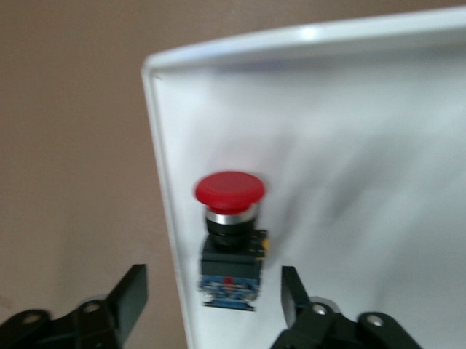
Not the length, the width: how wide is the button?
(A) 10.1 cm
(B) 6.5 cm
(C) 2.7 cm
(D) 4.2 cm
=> D
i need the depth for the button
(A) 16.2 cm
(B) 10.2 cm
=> A
